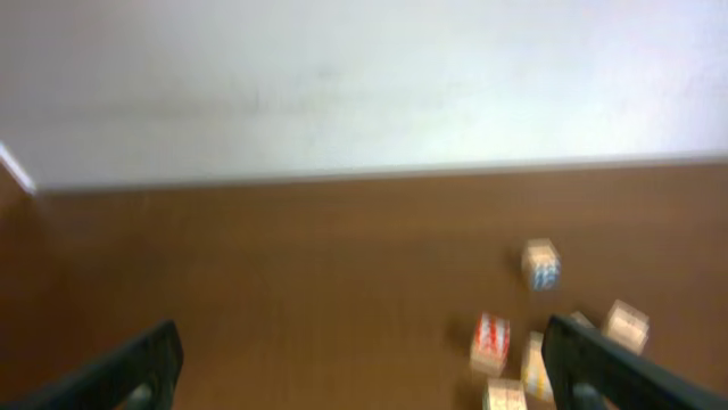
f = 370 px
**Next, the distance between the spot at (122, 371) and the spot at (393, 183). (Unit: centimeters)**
53.9 cm.

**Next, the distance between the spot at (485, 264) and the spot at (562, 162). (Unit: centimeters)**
29.2 cm.

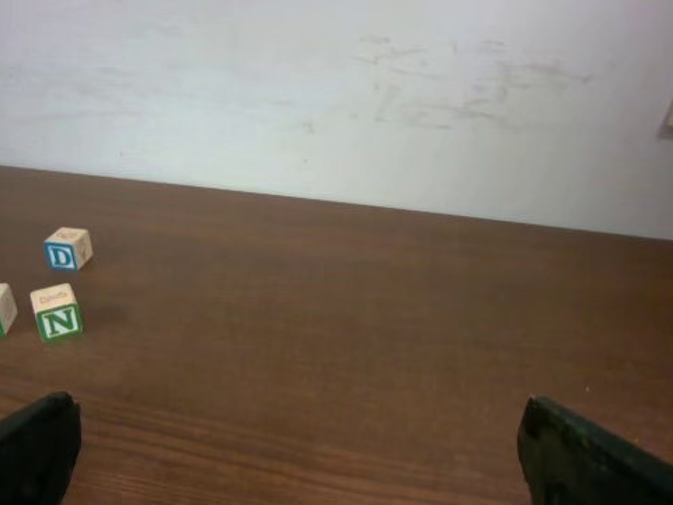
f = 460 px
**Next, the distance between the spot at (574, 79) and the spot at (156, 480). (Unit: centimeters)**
58.1 cm.

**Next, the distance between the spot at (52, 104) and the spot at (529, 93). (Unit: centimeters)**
62.2 cm.

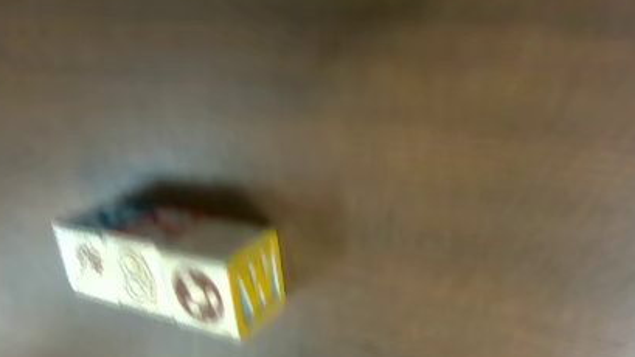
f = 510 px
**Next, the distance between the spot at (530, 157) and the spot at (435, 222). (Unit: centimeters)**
3.2 cm.

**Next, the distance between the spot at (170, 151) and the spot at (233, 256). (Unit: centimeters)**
5.8 cm.

